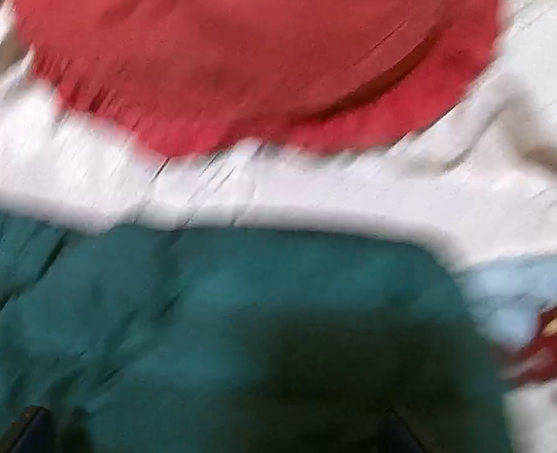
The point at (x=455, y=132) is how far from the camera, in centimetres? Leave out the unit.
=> 29.7
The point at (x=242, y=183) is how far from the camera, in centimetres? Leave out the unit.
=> 29.1
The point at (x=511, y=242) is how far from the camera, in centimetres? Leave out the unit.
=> 25.3
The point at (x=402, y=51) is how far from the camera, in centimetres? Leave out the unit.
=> 25.9
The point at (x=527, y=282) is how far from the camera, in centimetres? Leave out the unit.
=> 23.7
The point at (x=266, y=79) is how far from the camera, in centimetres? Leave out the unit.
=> 27.1
